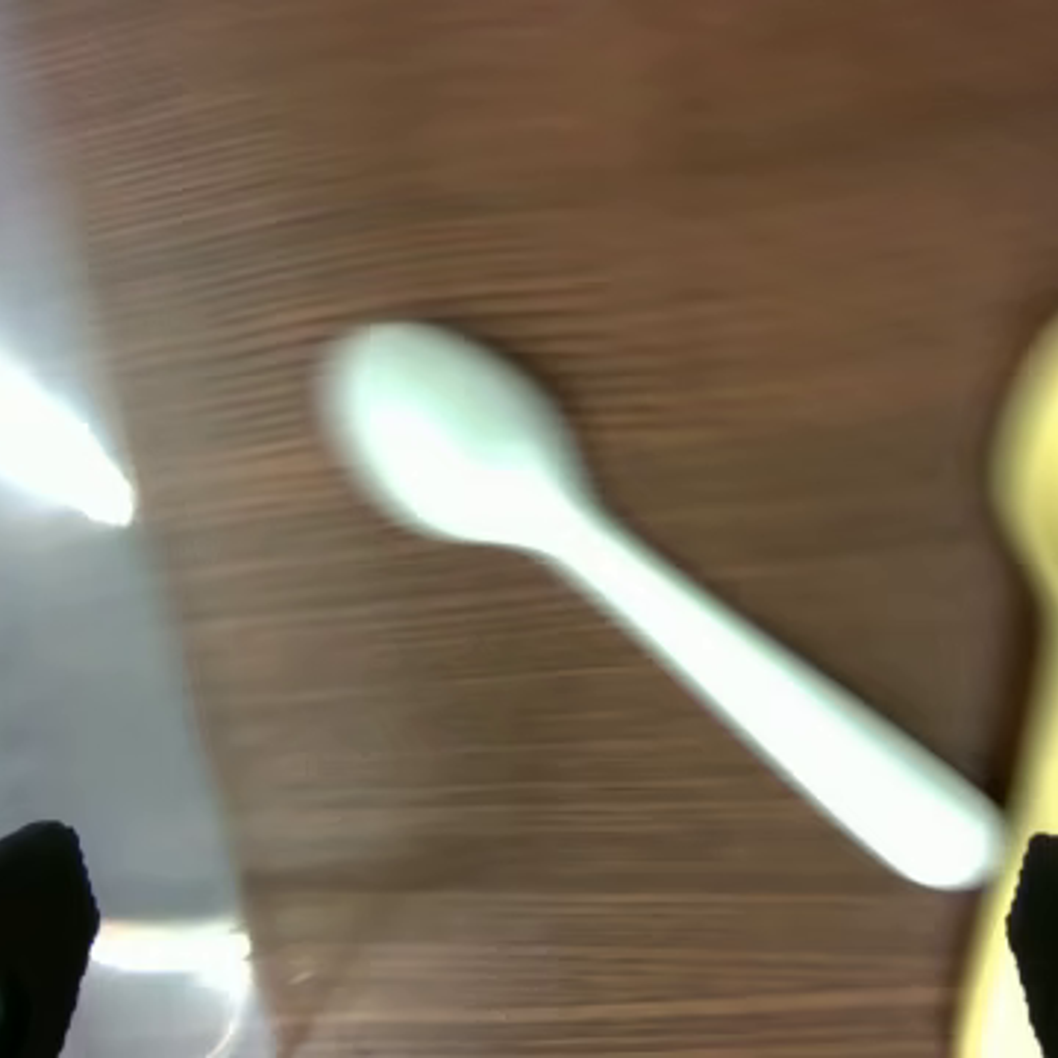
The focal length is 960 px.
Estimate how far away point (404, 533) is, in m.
0.193
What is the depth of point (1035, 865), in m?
0.092
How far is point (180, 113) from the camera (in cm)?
18.5
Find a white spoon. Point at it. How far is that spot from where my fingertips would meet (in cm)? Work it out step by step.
Where the fingertips would meet: at (547, 875), depth ~ 9.5 cm
White spoon: at (451, 430), depth ~ 18.6 cm
Forward = object depth - fingertip depth = 18.6 - 9.5 = 9.1 cm
Right of the fingertips ~ -1.9 cm
Down from the fingertips ~ -5.3 cm
Total distance = sqrt(forward**2 + right**2 + down**2) = sqrt(9.1**2 + (-1.9)**2 + (-5.3)**2) = 10.7 cm
